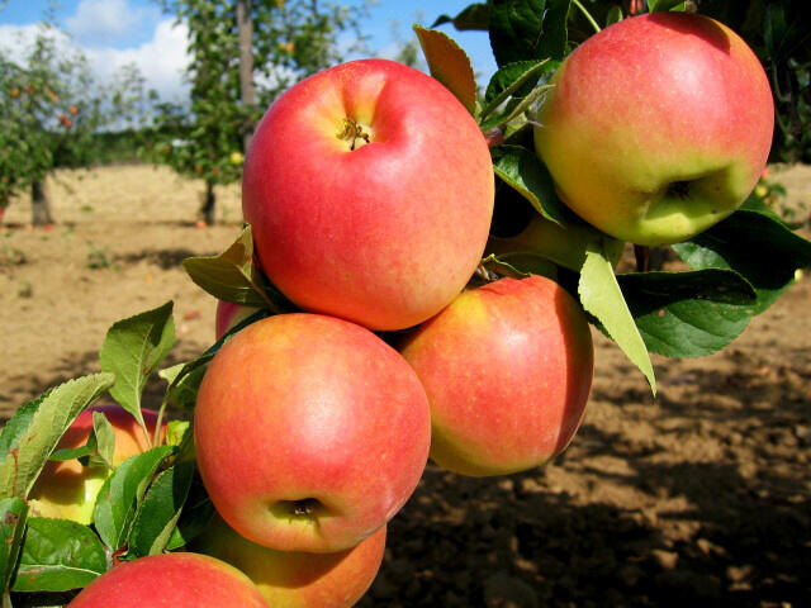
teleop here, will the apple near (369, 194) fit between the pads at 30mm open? no
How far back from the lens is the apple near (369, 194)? 299mm
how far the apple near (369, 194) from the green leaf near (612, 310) 87mm
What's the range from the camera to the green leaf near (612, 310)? 331mm
